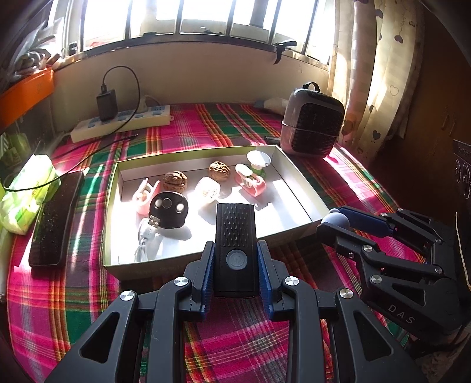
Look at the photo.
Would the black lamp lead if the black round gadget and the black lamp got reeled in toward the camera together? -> yes
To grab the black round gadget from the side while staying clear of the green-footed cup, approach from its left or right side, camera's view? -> left
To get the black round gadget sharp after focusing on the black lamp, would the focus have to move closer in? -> no
